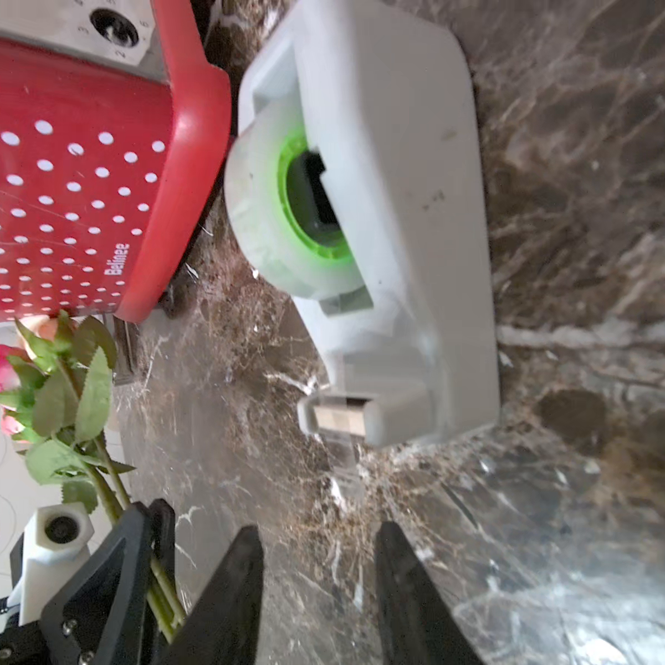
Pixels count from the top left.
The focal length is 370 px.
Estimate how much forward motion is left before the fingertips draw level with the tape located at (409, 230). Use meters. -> 0.028 meters forward.
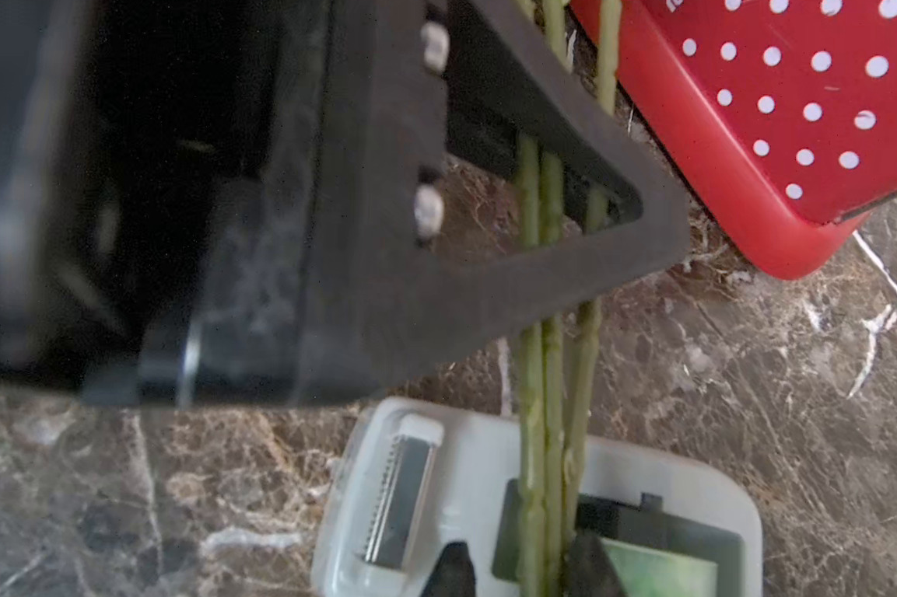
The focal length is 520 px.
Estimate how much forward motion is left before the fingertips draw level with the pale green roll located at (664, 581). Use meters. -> 0.015 meters forward.
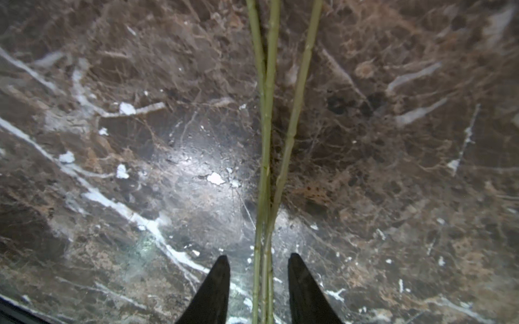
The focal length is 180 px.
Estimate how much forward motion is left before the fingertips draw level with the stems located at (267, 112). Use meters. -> 0.035 meters forward.
